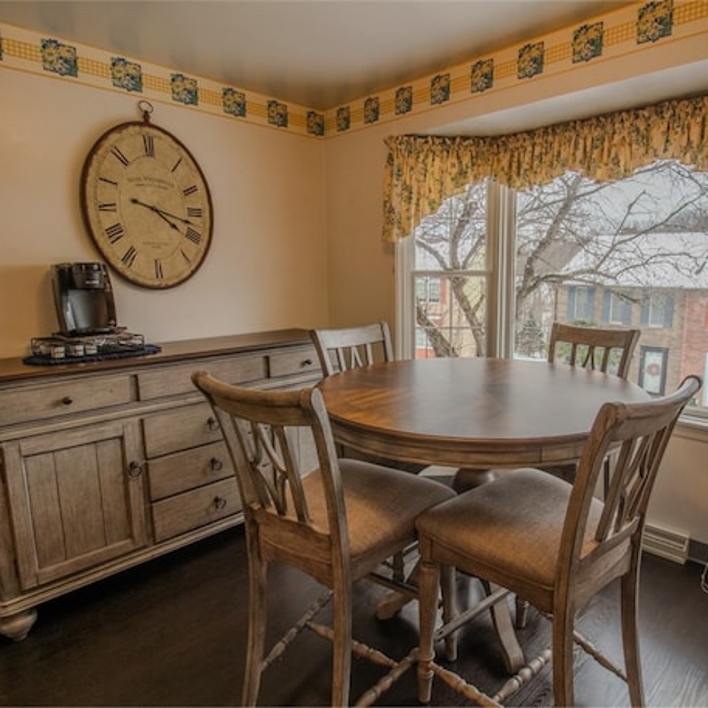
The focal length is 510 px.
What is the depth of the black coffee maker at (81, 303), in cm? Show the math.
Endpoints: (84, 261), (84, 335)
Actual span ≈ 31.8 cm
Span in the image = 335 - 261 = 74 px
Depth = focal length × actual span / span in the image = 510 × 31.8 / 74 = 219.2 cm
